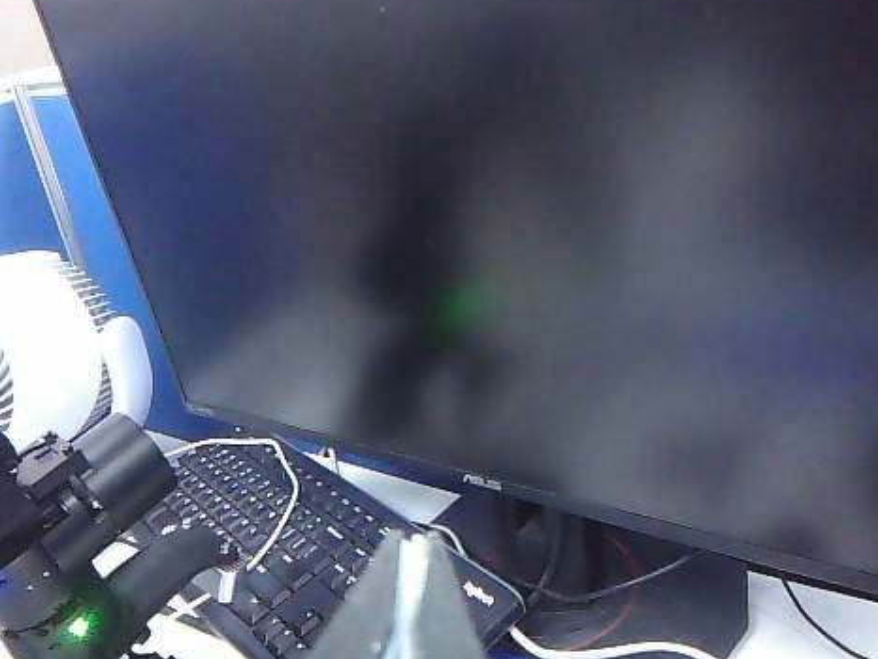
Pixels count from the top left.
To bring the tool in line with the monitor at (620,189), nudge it right.
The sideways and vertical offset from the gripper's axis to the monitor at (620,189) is 0.059 metres right and 0.100 metres down.
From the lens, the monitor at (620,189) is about 0.362 metres away.
